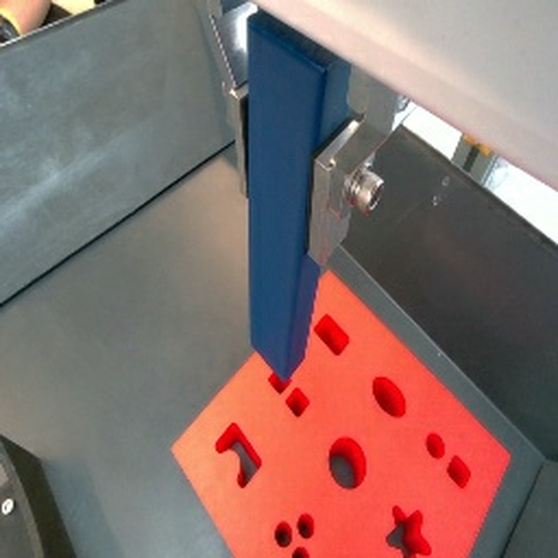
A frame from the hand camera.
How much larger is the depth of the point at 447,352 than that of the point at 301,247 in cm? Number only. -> 27.1
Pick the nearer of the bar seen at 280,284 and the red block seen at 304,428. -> bar
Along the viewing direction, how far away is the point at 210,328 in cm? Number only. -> 42.7
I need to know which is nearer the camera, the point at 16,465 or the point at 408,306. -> point at 16,465
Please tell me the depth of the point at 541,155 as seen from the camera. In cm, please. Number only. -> 6.0
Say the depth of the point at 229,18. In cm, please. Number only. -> 11.8
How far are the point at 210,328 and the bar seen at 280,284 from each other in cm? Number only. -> 27.9
